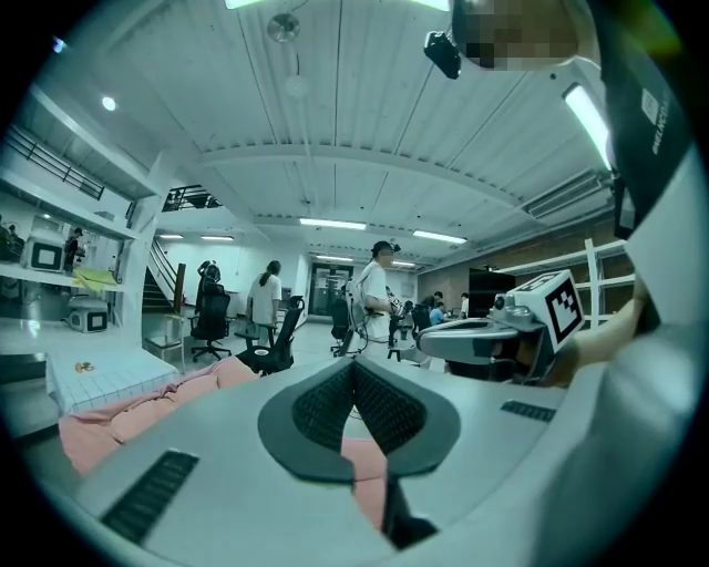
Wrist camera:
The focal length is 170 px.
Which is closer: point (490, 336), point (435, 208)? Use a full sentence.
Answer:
In the comparison between point (490, 336) and point (435, 208), the closer to the camera is point (490, 336).
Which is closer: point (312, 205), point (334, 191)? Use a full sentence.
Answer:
In the comparison between point (312, 205) and point (334, 191), the closer to the camera is point (334, 191).
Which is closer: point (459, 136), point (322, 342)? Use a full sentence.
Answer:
In the comparison between point (459, 136) and point (322, 342), the closer to the camera is point (459, 136).
